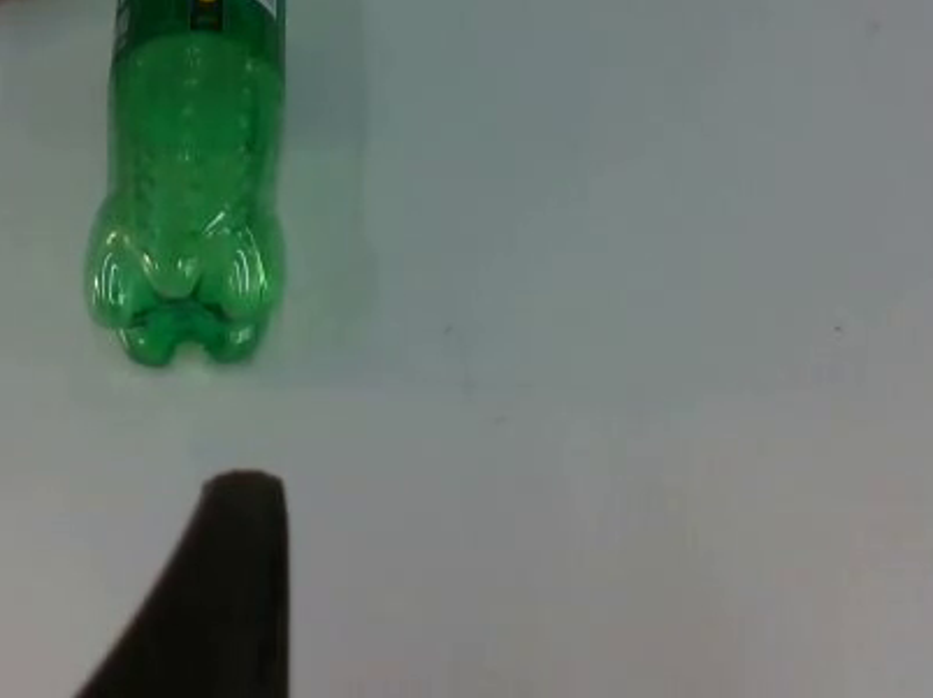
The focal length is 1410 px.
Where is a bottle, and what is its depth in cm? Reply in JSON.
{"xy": [186, 235], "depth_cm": 42.6}
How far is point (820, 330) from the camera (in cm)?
46.3
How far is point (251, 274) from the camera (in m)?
0.430
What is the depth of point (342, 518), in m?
0.422
